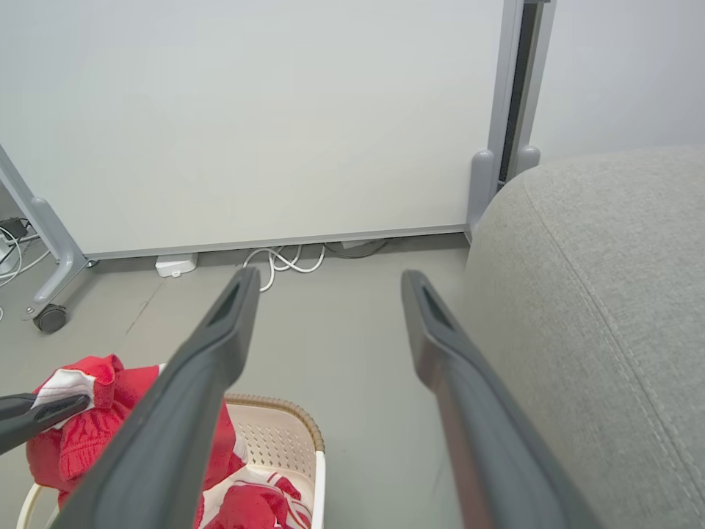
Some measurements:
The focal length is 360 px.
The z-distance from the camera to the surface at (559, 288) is 27.7cm.
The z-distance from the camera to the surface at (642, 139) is 65.5cm.
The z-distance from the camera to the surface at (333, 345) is 66.2cm.
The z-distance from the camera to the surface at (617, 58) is 57.0cm.
